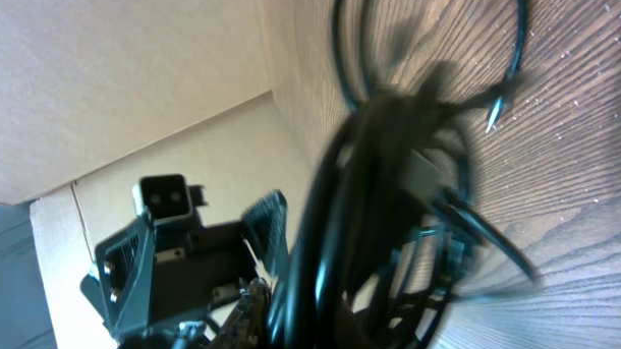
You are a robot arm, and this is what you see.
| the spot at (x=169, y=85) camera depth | 73.1 centimeters |
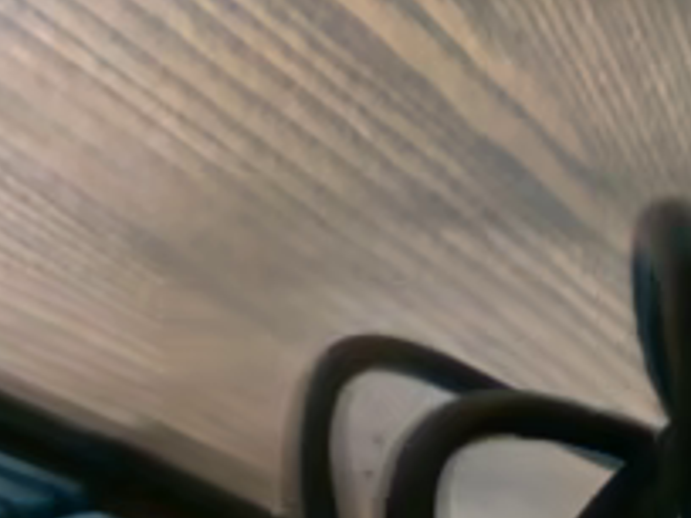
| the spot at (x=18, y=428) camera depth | 38.1 centimeters |
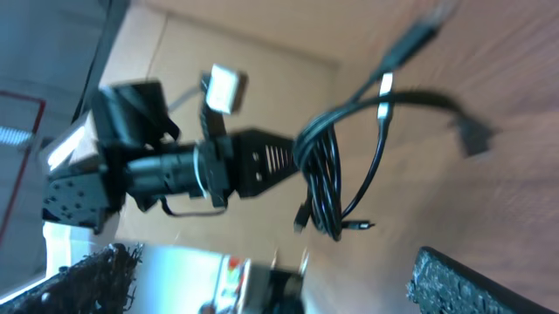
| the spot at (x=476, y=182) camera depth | 35.1 centimeters |
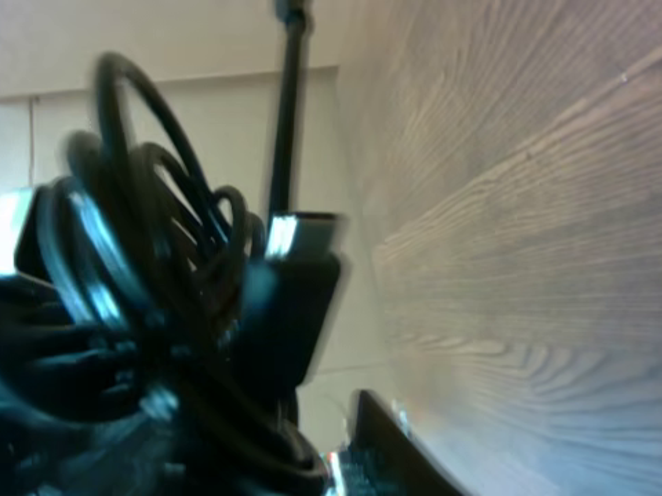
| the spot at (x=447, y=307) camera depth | 57.7 centimeters |
